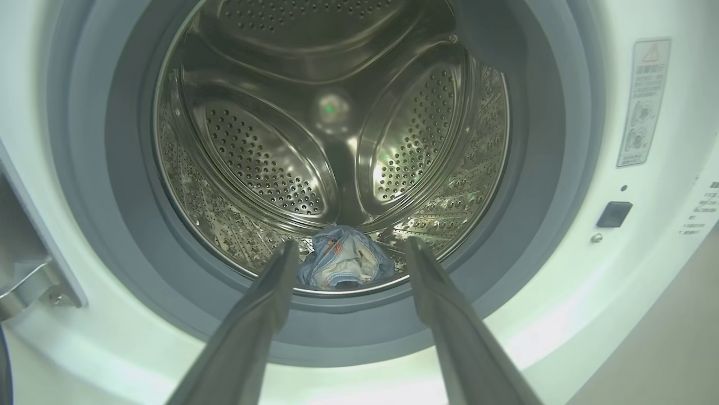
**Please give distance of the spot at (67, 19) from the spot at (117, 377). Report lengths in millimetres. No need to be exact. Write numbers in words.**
two hundred fifty-nine millimetres

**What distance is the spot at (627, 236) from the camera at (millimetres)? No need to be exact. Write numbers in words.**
two hundred ten millimetres

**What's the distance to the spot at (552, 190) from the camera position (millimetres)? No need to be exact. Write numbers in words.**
one hundred eighty-five millimetres

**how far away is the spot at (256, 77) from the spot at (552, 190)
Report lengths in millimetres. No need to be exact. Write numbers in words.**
four hundred twenty-five millimetres

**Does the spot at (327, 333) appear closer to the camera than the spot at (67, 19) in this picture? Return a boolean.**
false

